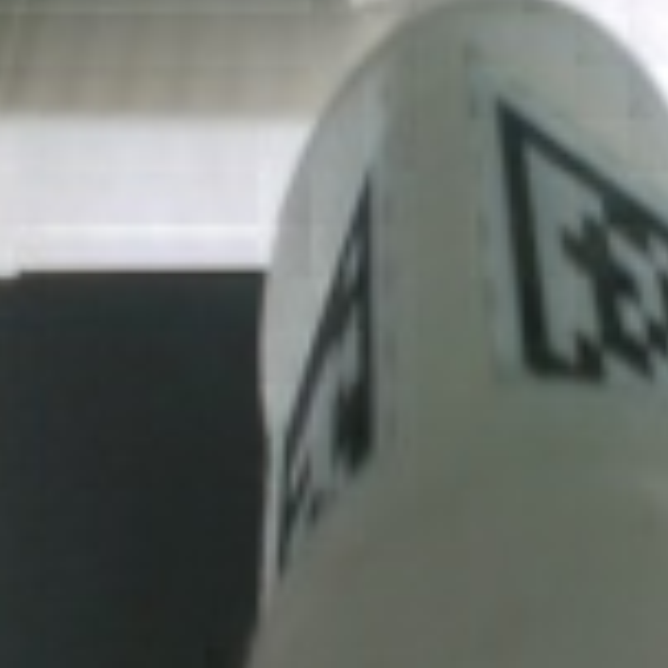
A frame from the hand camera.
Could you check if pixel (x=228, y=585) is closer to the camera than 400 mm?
yes

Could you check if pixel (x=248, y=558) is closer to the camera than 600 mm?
yes

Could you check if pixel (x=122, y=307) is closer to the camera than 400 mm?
yes

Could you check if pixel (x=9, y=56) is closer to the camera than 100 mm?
no

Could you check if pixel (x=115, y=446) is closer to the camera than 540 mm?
yes

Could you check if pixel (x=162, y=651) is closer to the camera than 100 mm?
no

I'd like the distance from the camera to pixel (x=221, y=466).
Looking through the camera, pixel (x=221, y=466) is about 278 mm away.

